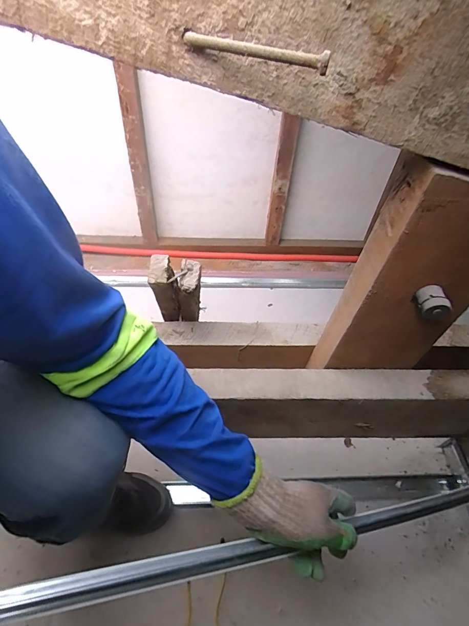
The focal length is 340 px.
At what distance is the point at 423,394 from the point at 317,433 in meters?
0.157

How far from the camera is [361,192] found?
1.041 m

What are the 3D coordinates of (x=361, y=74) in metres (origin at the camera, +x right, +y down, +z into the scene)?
(0.070, -0.131, 0.188)

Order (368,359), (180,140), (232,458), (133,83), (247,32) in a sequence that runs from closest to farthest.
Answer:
(247,32)
(232,458)
(368,359)
(133,83)
(180,140)

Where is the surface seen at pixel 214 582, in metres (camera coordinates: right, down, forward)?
(-0.039, 0.526, 0.669)

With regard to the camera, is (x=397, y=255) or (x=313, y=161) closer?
(x=397, y=255)

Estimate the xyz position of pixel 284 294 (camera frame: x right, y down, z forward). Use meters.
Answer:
(0.179, -0.065, 1.213)

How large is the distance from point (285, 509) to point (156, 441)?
0.497 ft

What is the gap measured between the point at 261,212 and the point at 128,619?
42.44 inches

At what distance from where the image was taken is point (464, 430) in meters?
0.499

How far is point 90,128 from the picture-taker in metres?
0.950

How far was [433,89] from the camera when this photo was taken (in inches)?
7.77

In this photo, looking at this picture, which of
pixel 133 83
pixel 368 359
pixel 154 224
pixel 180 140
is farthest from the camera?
pixel 154 224

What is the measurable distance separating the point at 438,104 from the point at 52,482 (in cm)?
37.8

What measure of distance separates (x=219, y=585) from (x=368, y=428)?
467mm

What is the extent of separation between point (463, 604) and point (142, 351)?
844 mm

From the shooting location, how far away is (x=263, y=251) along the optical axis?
122.9 cm

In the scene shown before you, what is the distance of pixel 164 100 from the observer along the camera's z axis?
84.4 centimetres

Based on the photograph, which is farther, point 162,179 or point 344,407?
point 162,179

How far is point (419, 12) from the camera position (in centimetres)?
16.9

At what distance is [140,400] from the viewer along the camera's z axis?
0.313 m

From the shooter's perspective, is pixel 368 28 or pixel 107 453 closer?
pixel 368 28

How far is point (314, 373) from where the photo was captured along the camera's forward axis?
0.430 metres
